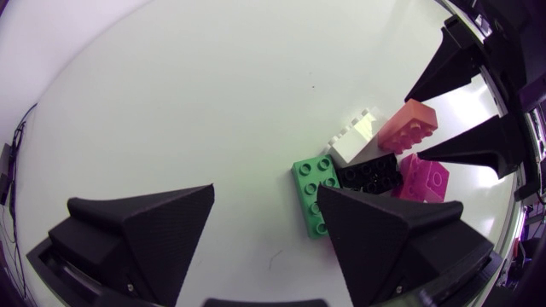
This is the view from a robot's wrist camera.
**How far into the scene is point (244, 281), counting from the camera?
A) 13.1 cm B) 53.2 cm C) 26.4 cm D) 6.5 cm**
A)

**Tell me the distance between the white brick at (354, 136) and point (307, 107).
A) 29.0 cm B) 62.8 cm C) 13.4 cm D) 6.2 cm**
D)

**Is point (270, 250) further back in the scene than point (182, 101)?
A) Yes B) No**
B)

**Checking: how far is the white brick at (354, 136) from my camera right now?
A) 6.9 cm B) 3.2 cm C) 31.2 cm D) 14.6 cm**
D)

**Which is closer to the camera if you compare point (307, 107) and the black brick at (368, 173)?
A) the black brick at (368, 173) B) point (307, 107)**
A)

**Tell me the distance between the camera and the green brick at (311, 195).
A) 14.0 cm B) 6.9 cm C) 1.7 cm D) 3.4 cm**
A)

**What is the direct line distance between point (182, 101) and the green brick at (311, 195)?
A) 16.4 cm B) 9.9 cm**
A)

